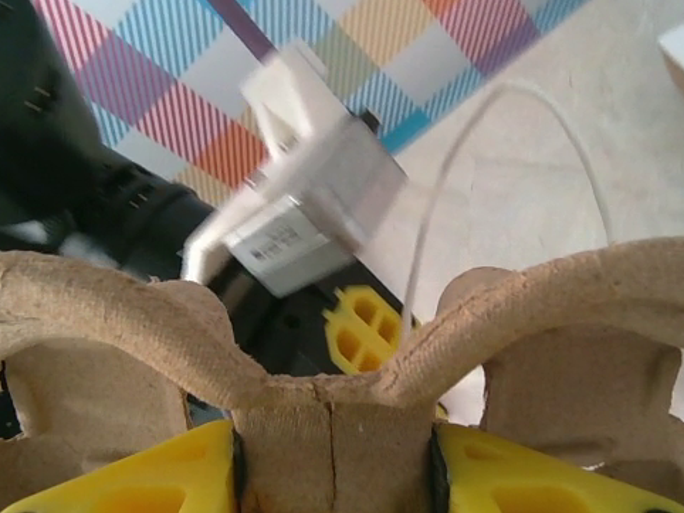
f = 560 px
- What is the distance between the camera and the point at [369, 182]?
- 0.152 meters or so.
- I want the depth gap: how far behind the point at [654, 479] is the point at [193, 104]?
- Something like 0.561 meters.
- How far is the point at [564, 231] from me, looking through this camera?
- It's roughly 0.522 meters from the lens.
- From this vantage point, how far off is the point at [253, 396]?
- Around 0.075 meters.
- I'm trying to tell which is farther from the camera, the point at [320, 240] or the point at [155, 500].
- I think the point at [320, 240].
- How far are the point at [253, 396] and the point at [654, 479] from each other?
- Around 0.074 meters.
